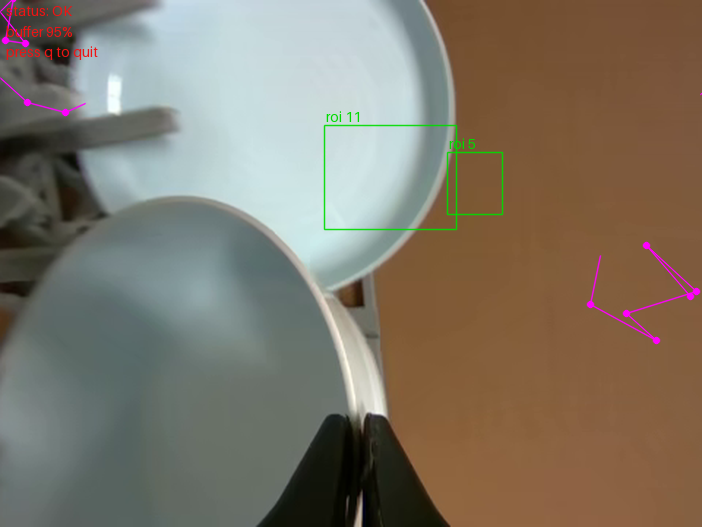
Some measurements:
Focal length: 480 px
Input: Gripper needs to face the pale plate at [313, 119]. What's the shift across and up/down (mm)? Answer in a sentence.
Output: Centering the claw on the pale plate at [313, 119] means moving it 22 mm left and 35 mm up.
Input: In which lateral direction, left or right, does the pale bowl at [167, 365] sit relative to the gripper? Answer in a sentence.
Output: The lateral correction needed for the pale bowl at [167, 365] is to the left.
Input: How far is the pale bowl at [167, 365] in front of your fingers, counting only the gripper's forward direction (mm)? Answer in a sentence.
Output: Projected onto the approach axis, the distance from the fingertips to the pale bowl at [167, 365] comes to 52 mm.
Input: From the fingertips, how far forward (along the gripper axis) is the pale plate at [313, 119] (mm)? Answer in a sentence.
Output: The axial distance from the jaws to the pale plate at [313, 119] is 189 mm.
